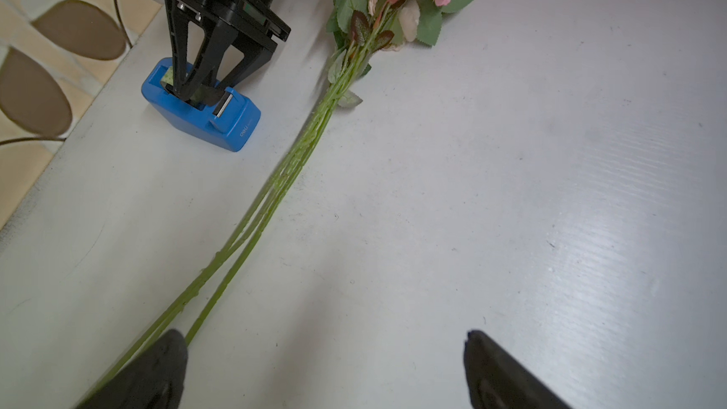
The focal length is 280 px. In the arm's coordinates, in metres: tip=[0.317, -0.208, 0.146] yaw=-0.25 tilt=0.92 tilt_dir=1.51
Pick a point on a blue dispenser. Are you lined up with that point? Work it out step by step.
Blue dispenser: pixel (204, 119)
Where the gripper would land if lowered vertically: (368, 334)
Offset right in the image ≈ -0.146 m
Offset up in the image ≈ 0.180 m
Image right, in the arm's axes = (cos(yaw), sin(yaw)) = (cos(-0.25), sin(-0.25)) = (0.969, -0.247)
Image up, in the arm's axes = (-sin(yaw), cos(yaw)) = (0.247, 0.969)
Move = offset right * image right + offset up * image up = -0.146 * (0.969, -0.247) + 0.180 * (0.247, 0.969) = (-0.097, 0.210) m
Goal = tip + move = (0.317, -0.208) + (-0.097, 0.210) = (0.220, 0.002) m
Length of the move = sqrt((-0.097)^2 + 0.210^2) = 0.231 m
Lined up (within 0.02 m)? 0.231 >= 0.02, so no
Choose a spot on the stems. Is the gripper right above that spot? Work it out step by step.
Stems: pixel (256, 216)
Where the gripper would land if lowered vertically: (368, 334)
Offset right in the image ≈ -0.098 m
Offset up in the image ≈ 0.095 m
Image right, in the arm's axes = (cos(yaw), sin(yaw)) = (cos(-0.25), sin(-0.25)) = (0.969, -0.247)
Image up, in the arm's axes = (-sin(yaw), cos(yaw)) = (0.247, 0.969)
Move = offset right * image right + offset up * image up = -0.098 * (0.969, -0.247) + 0.095 * (0.247, 0.969) = (-0.071, 0.116) m
Goal = tip + move = (0.317, -0.208) + (-0.071, 0.116) = (0.246, -0.092) m
Length of the move = sqrt((-0.071)^2 + 0.116^2) = 0.136 m
Lined up (within 0.02 m)? 0.136 >= 0.02, so no
